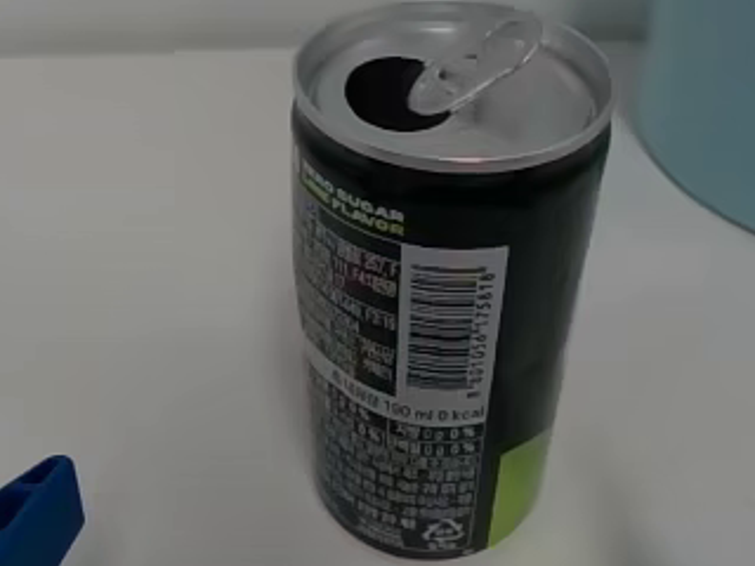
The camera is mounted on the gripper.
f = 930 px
need width of the can at pixel (x=444, y=201)
(Unit: cm)
Looks like 5.0 centimetres.
Report the longest visible dimension of the can at pixel (x=444, y=201). (Unit: cm)
Somewhere around 11.3 centimetres.
